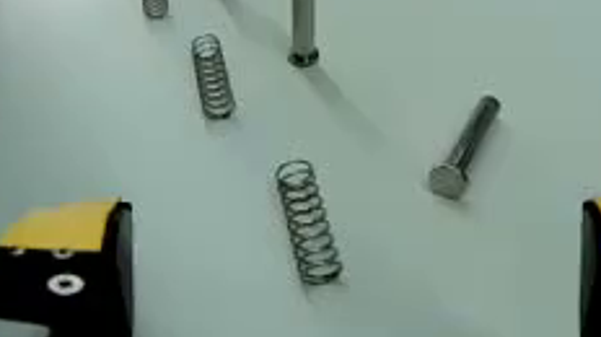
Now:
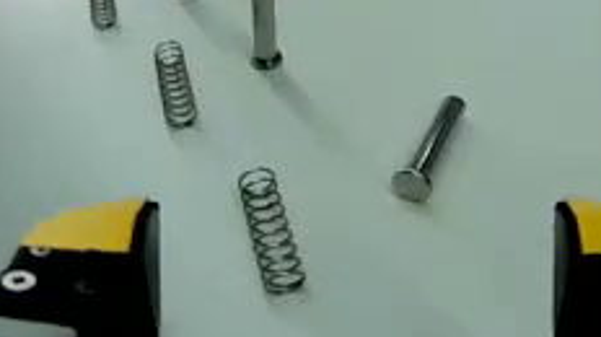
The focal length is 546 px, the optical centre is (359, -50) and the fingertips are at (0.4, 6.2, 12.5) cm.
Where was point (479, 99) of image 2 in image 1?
[512, 99]
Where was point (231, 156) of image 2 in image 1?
[269, 149]
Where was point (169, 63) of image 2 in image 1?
[206, 56]
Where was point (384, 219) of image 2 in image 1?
[420, 214]
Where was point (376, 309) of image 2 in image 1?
[410, 303]
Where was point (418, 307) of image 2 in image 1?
[450, 302]
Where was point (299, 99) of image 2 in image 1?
[336, 96]
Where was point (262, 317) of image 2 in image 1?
[296, 309]
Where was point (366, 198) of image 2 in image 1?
[402, 193]
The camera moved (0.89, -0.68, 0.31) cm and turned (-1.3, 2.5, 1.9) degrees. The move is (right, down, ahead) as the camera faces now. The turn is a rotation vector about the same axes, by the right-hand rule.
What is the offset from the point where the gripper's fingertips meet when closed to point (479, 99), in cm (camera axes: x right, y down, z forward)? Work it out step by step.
In image 1: (512, 99)
Lens distortion: too large to triangulate
Depth: about 26.4 cm
Right of the camera: about 6.0 cm
Down from the camera: about 7.6 cm
Offset = (right, down, depth) - fingertips = (6.0, 7.6, 26.4) - (0.4, 6.2, 12.5) = (5.6, 1.4, 13.9) cm
Would closing now pinch that exact spot? no
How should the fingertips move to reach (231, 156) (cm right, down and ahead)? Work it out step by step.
In image 1: (269, 149)
Lens distortion: too large to triangulate
Depth: about 22.4 cm
Right of the camera: about -5.6 cm
Down from the camera: about 9.1 cm
Offset = (right, down, depth) - fingertips = (-5.6, 9.1, 22.4) - (0.4, 6.2, 12.5) = (-6.0, 2.9, 9.9) cm
Would closing now pinch that exact spot? no
